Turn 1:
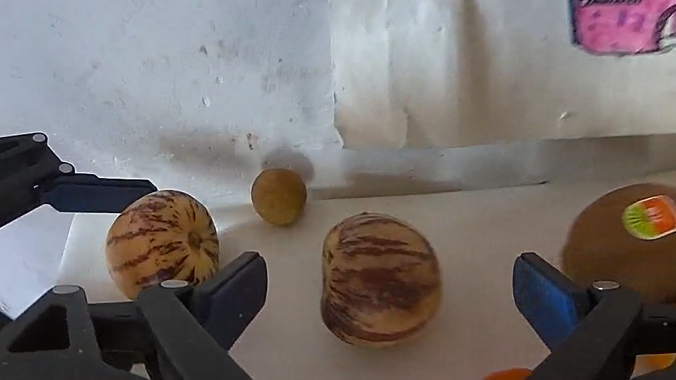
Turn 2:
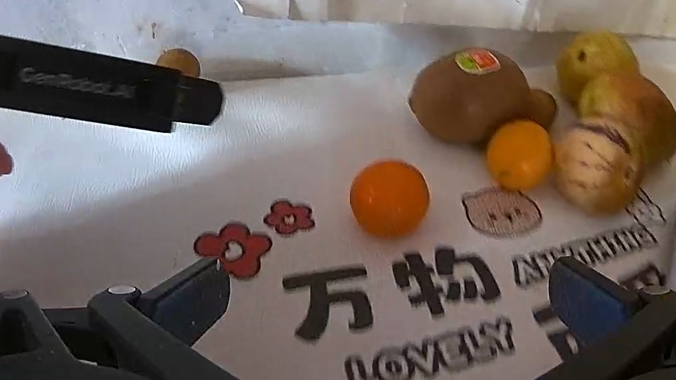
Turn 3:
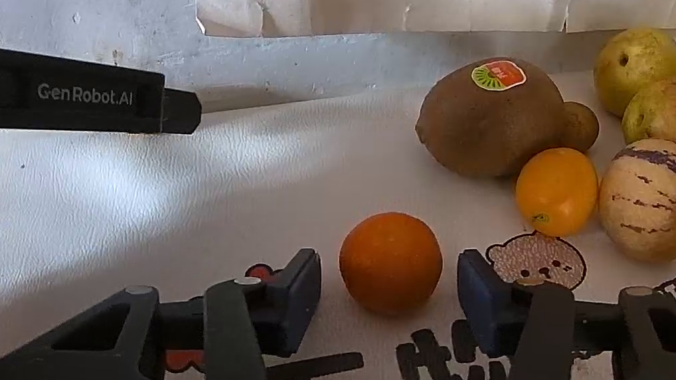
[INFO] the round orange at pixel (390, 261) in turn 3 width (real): 3.2 cm
